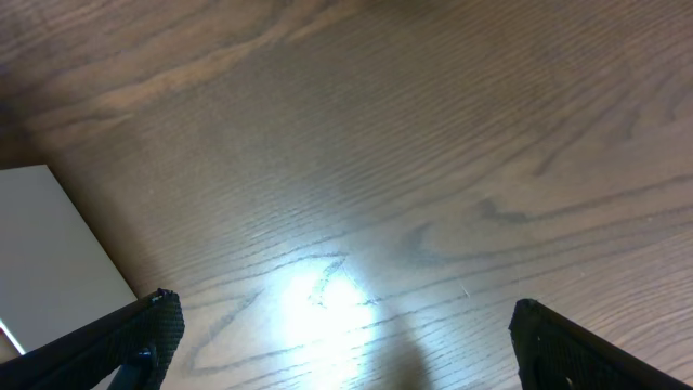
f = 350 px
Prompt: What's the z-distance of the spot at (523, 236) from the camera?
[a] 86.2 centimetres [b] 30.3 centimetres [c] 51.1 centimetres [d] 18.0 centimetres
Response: [b]

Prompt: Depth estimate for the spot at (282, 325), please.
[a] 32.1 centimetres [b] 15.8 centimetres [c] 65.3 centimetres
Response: [a]

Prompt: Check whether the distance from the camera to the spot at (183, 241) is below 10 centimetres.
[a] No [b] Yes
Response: [a]

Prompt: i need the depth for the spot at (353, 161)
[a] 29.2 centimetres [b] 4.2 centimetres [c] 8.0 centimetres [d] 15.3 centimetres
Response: [a]

